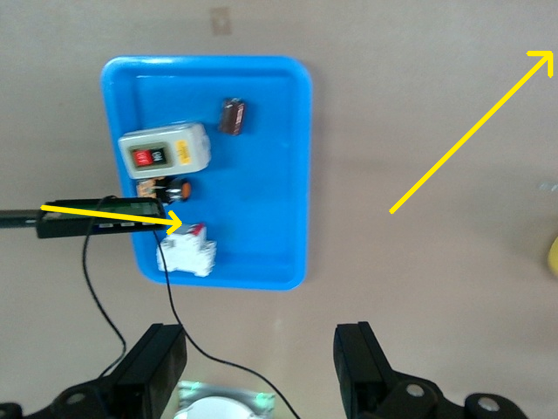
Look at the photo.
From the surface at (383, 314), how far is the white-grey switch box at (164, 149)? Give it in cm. 42.8 cm.
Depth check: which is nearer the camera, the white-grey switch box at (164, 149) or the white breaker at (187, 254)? The white-grey switch box.
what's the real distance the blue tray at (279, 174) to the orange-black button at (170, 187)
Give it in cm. 15.4 cm.
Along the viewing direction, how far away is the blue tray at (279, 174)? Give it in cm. 47.8 cm.
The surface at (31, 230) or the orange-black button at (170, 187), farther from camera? The surface at (31, 230).
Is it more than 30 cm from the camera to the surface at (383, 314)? Yes.
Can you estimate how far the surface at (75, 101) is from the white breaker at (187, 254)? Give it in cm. 26.3 cm.
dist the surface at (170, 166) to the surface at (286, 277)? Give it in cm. 23.6 cm.
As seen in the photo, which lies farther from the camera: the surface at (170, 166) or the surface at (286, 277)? The surface at (286, 277).
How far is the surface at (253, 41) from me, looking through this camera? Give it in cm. 41.1 cm.
